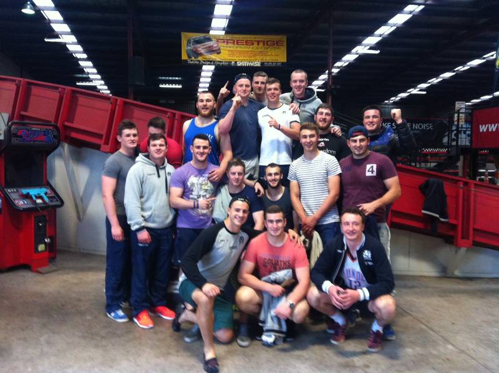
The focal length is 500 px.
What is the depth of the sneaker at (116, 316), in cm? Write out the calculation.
Edges: (106, 315), (127, 315)
Real span parallel to the image plane ~ 20.3 cm
Apparent span = 127 - 106 = 21 px
Distance from the camera = focal length * real span / apparent span = 500 * 20.3 / 21 = 483.3 cm
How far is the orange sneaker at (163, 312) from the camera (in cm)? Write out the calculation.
Edges: (154, 307), (173, 319)
Real span parallel to the image plane ~ 23.1 cm
Apparent span = sqrt((173 - 154)**2 + (319 - 307)**2) = 22 px
Distance from the camera = focal length * real span / apparent span = 500 * 23.1 / 22 = 525.0 cm
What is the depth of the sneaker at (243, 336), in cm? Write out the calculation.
Edges: (243, 323), (243, 347)
Real span parallel to the image plane ~ 20.7 cm
Apparent span = 347 - 323 = 24 px
Distance from the camera = focal length * real span / apparent span = 500 * 20.7 / 24 = 431.2 cm
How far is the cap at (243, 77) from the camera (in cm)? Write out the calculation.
Edges: (234, 79), (250, 78)
Real span parallel to the image plane ~ 17.5 cm
Apparent span = sqrt((250 - 234)**2 + (79 - 78)**2) = 16 px
Distance from the camera = focal length * real span / apparent span = 500 * 17.5 / 16 = 546.9 cm
